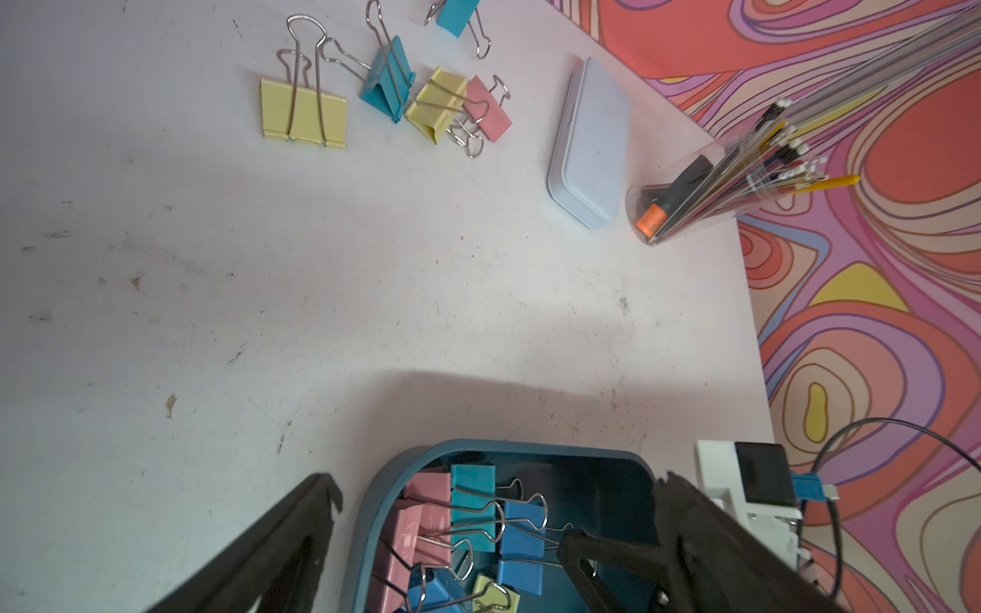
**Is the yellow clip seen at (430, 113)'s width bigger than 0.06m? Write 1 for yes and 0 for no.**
0

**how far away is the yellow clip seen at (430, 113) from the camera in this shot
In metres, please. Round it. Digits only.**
0.28

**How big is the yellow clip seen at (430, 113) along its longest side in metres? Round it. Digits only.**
0.05

